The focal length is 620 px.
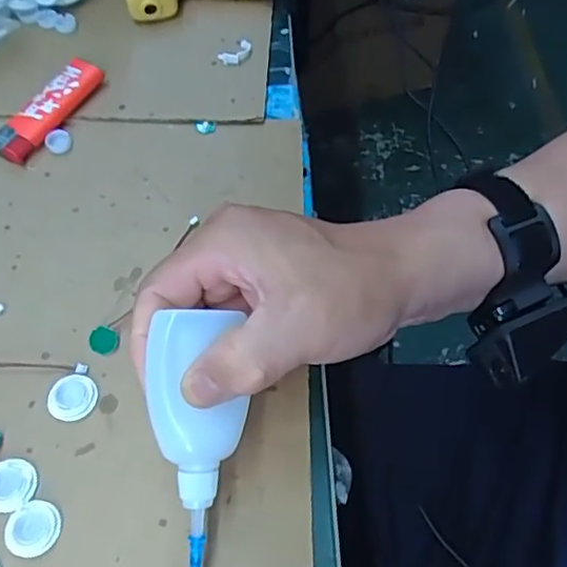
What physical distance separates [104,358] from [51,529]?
8.2 cm

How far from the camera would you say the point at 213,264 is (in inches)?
10.36

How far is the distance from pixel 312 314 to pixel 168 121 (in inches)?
8.23

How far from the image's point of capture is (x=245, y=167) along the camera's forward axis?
379mm

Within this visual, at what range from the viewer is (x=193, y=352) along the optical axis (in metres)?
0.26

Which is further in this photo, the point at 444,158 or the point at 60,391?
the point at 444,158

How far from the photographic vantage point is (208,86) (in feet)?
1.34

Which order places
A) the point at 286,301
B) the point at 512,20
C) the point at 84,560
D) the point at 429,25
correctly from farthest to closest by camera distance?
the point at 512,20, the point at 429,25, the point at 84,560, the point at 286,301

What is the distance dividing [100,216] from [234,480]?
0.17 metres

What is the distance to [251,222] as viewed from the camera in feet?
0.88

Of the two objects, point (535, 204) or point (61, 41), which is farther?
point (61, 41)

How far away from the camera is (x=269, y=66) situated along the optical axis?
0.42 meters

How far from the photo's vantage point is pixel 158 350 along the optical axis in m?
0.26

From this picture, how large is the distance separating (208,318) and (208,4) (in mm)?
290

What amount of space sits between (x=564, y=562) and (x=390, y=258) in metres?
0.21

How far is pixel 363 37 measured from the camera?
3.989 feet

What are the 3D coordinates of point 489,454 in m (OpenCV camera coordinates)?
(0.143, 0.119, 0.422)

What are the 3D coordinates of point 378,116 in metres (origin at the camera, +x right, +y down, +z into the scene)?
(0.213, -0.375, 1.364)

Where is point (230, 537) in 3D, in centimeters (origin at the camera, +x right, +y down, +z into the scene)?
(-2.3, 11.4, 28.3)

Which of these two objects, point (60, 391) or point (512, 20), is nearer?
point (60, 391)

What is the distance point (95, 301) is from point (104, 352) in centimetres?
3.2

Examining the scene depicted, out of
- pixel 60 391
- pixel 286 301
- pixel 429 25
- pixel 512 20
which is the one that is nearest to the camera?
pixel 286 301

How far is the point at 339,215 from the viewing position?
48.68 inches
